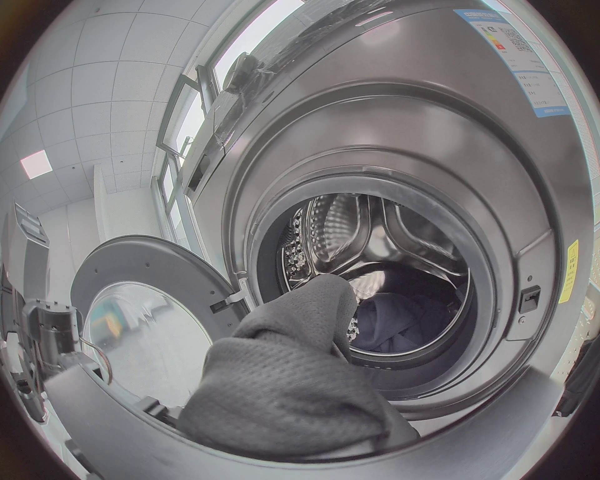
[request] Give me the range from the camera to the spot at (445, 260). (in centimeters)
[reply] It's 31.1 centimeters away.
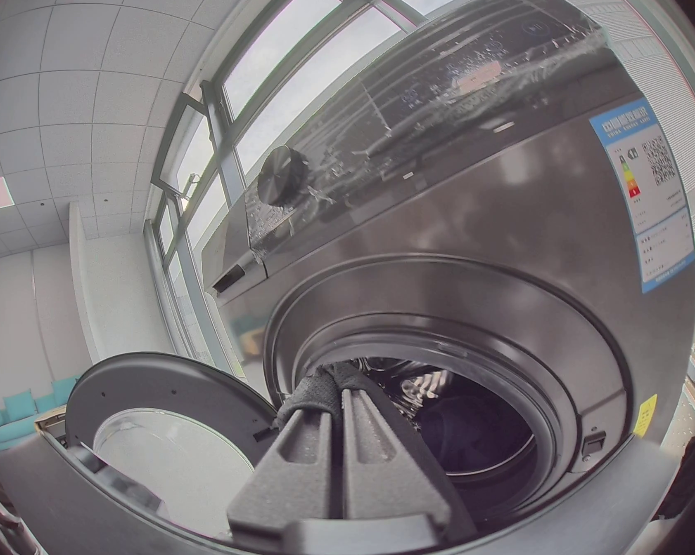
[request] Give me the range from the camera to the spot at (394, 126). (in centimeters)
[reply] It's 12.0 centimeters away.
